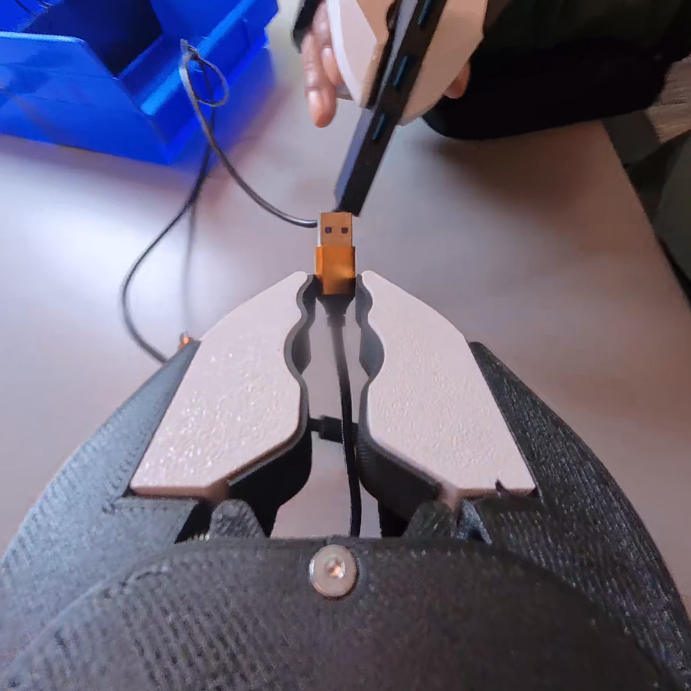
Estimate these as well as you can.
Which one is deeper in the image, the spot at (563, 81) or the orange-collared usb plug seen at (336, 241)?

The more distant is the spot at (563, 81).

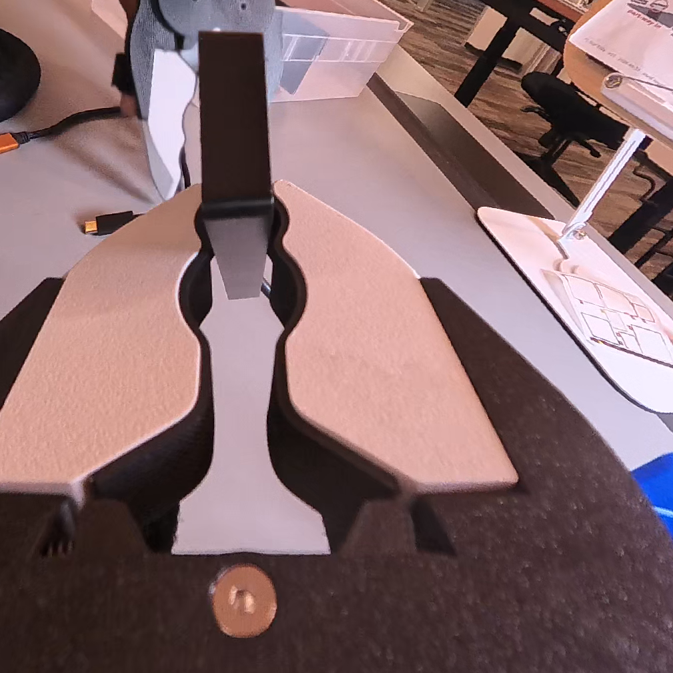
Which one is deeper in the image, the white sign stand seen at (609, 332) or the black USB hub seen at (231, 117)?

The more distant is the white sign stand.

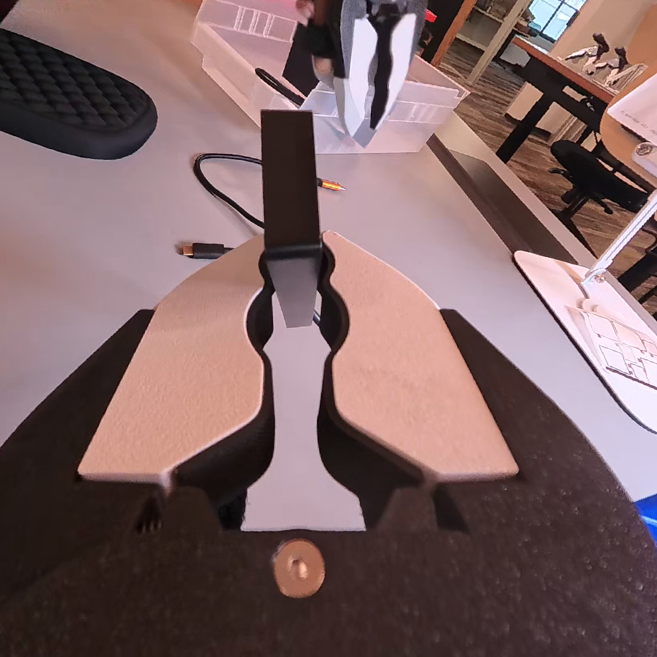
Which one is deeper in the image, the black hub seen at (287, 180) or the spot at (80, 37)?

The more distant is the spot at (80, 37).

